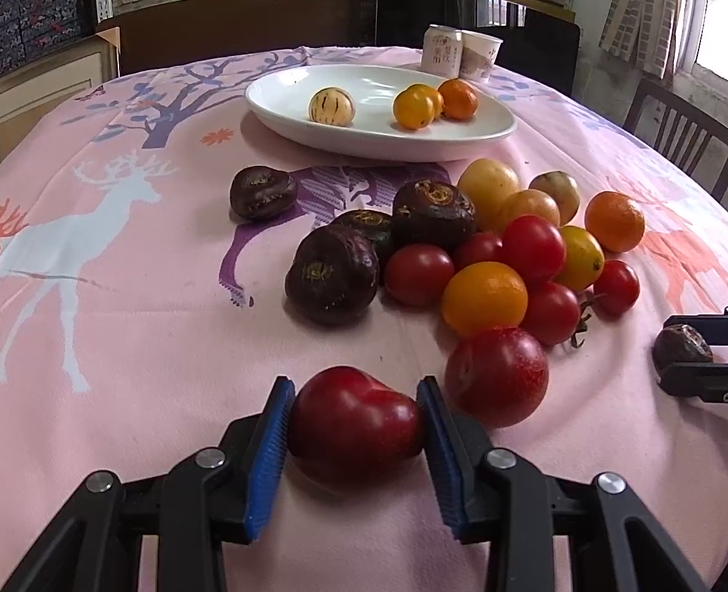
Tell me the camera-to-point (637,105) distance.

approx. 73.3 centimeters

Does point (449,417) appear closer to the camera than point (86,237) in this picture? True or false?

true

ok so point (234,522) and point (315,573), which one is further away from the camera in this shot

point (315,573)

